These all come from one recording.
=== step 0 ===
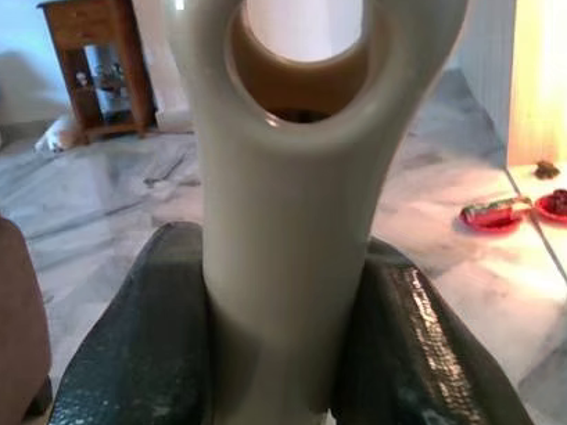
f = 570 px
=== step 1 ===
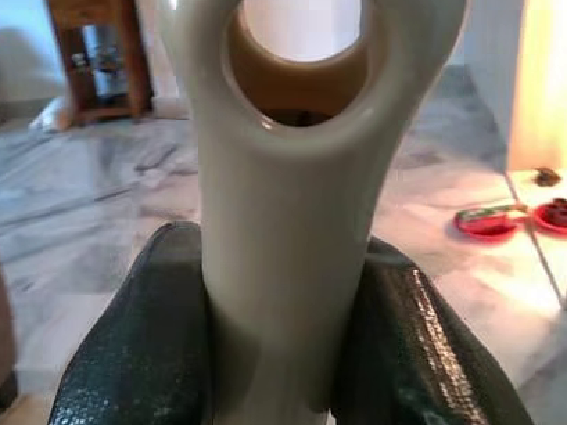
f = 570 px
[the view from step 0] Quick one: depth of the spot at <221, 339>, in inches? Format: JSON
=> {"value_in": 2.9}
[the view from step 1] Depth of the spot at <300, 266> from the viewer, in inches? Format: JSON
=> {"value_in": 2.6}
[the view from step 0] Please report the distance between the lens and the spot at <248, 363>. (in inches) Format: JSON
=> {"value_in": 2.9}
